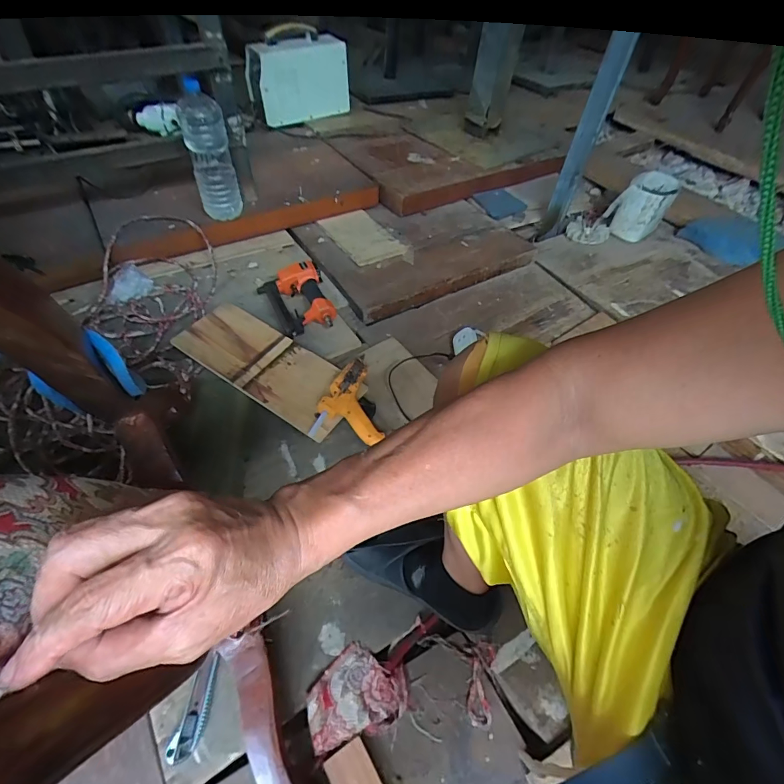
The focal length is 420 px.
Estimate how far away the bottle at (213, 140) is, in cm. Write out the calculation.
Endpoints: (188, 76), (225, 221)
True size ≈ 39.8 cm
Apparent size = √((225 − 188)² + (221 − 76)²) = 150 px
Depth = focal length × true size / apparent size = 420 × 39.8 / 150 = 111.4 cm
